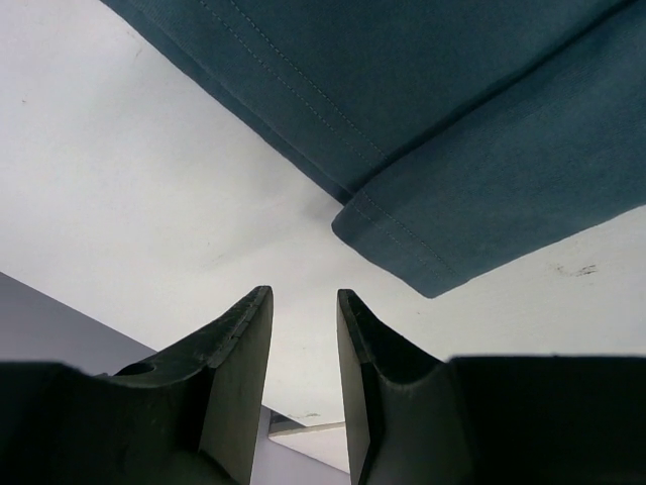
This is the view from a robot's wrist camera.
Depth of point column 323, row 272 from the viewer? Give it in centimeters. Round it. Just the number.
20
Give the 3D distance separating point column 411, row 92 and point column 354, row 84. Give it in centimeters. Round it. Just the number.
2
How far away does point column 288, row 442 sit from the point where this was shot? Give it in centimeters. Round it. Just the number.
44
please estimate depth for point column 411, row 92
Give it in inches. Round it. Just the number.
5
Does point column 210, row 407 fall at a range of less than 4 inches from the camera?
Yes
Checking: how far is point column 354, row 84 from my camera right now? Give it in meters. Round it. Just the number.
0.12
